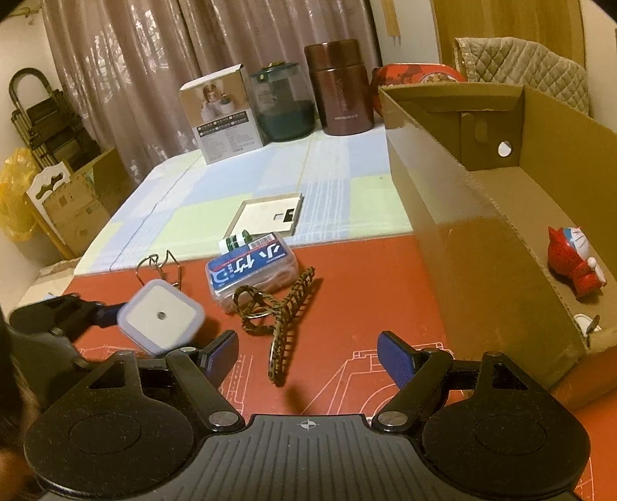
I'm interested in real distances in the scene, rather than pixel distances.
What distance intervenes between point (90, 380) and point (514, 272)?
5.53 inches

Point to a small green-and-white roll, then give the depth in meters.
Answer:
[235,240], 0.304 meters

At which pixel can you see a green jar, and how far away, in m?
(281, 103), 0.501 m

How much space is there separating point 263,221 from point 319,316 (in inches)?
6.61

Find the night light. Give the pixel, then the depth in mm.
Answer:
(160,315), 221 mm

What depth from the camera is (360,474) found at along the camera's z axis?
1.65 inches

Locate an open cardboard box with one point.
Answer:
(481, 231)

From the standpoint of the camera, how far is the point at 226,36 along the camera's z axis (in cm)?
100.6

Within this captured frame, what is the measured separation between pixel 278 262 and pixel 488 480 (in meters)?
0.236

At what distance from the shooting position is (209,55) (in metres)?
1.046

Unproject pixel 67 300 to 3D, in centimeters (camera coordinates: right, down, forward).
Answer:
(-20.0, 2.7, 17.9)

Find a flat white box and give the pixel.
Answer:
[269,212]

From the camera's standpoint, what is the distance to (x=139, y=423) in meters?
0.049

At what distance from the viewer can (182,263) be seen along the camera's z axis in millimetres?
341

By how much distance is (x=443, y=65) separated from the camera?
15.53 inches

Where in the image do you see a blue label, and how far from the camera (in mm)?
(253, 269), 256 mm

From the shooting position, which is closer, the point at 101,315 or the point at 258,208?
the point at 101,315

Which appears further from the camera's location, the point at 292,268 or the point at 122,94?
the point at 122,94

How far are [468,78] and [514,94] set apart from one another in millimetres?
274

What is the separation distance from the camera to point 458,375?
0.261ft

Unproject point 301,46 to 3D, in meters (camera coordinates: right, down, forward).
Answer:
(-0.027, -1.040, 1.070)

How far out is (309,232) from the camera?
320mm

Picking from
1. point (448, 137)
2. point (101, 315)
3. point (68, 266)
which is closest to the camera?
point (101, 315)
